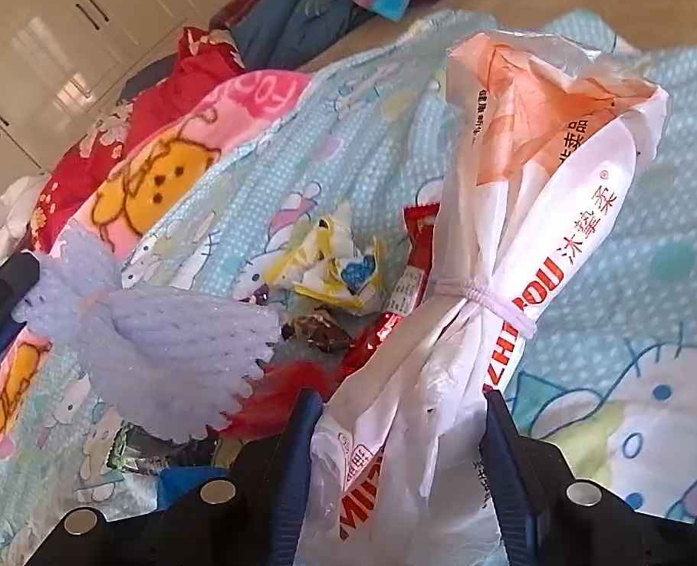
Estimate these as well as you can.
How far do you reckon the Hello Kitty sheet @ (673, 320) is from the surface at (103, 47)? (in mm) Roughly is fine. 2839 millimeters
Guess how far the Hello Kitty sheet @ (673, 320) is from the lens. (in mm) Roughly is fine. 149 millimeters
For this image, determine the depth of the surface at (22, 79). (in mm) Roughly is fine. 1936 millimeters
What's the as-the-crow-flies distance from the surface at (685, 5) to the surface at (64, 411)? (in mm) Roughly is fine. 712 millimeters
